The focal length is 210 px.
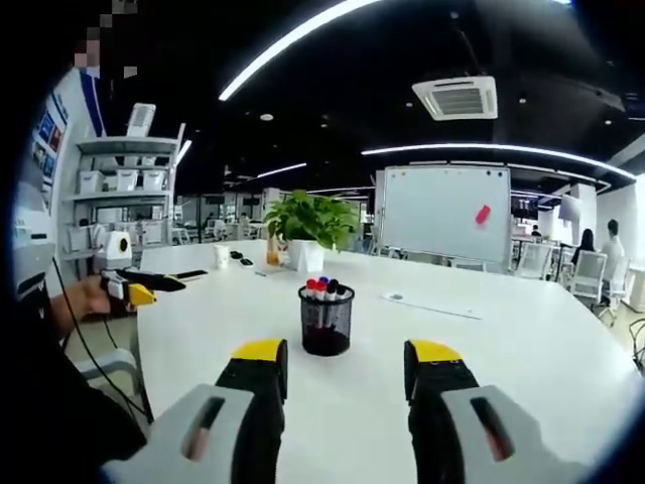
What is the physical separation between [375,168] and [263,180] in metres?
2.97

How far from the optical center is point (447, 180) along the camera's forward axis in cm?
119.4

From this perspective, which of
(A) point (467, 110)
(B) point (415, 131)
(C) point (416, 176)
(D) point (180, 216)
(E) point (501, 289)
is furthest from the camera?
(D) point (180, 216)

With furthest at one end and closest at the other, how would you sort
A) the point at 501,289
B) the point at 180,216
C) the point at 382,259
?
the point at 180,216 > the point at 382,259 > the point at 501,289

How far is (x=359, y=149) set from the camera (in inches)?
164.71

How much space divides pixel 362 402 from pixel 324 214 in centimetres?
65.0

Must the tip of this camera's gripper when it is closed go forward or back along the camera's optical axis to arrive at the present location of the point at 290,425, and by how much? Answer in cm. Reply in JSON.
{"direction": "forward", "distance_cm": 3.6}

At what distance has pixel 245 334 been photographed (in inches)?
13.72

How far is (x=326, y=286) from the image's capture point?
0.29m

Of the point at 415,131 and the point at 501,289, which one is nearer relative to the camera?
the point at 501,289

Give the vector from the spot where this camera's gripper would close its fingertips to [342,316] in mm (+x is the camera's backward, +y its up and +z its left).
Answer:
(-177, -46, 4)

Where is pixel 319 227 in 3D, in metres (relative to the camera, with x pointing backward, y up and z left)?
(-0.769, 0.074, 0.063)

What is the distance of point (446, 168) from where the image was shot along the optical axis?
3.903ft

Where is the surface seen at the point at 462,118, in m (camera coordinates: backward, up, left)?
(-2.098, 1.736, -1.675)

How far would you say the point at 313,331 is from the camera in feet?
1.00

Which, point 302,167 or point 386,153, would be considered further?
point 302,167

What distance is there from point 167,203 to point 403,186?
2358 millimetres

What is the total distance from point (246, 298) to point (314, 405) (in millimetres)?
397

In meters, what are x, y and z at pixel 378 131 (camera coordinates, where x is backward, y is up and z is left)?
(-3.283, 2.036, -0.720)

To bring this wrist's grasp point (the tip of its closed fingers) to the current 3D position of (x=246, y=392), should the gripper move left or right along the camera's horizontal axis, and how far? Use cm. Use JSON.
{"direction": "left", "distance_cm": 4.4}

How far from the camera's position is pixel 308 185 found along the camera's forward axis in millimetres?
5219

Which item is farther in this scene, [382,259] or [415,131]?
[415,131]

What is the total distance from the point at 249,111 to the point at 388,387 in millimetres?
3645

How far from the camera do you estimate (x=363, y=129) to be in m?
3.26

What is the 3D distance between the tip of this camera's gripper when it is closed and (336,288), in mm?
162

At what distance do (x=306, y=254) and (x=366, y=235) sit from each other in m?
3.97

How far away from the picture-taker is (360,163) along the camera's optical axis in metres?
4.84
